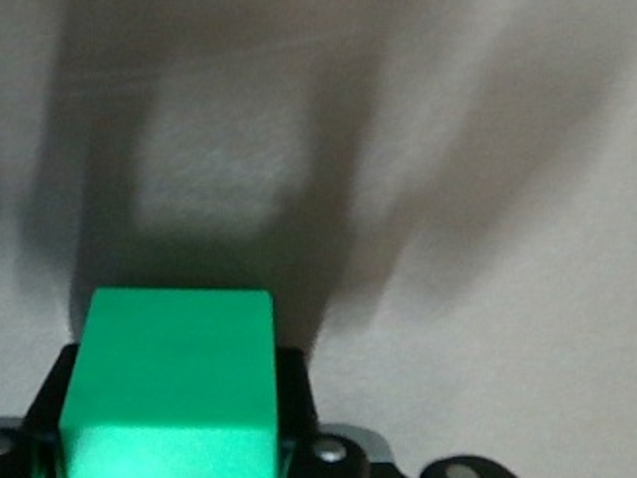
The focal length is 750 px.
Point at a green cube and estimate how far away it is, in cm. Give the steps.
Position in the image: (169, 422)
Endpoints: (60, 424), (275, 424)
Apparent span = 275 − 60 = 215 px
Actual span ≈ 3.4 cm
Distance = focal length × actual span ÷ apparent span = 750 × 3.4 ÷ 215 = 11.9 cm
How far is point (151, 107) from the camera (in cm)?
13.8
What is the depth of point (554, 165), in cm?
13.4
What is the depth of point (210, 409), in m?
0.121
